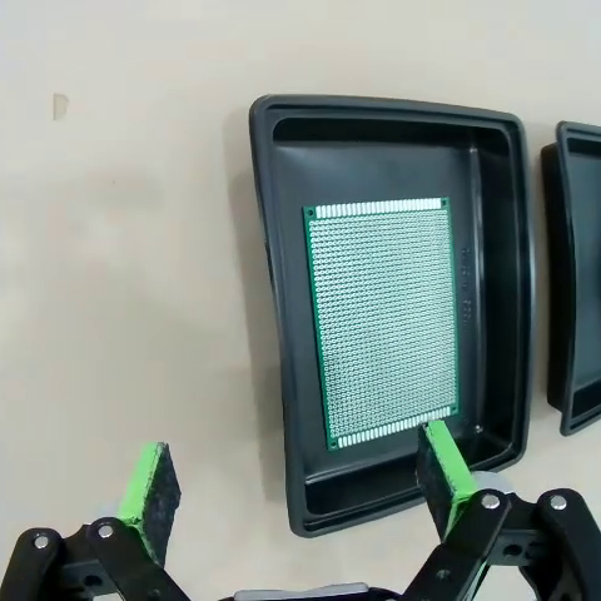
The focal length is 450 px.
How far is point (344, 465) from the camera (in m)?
0.222
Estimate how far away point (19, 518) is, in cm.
17.2
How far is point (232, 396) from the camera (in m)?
0.200
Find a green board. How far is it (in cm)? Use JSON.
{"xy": [380, 256], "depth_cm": 21.3}
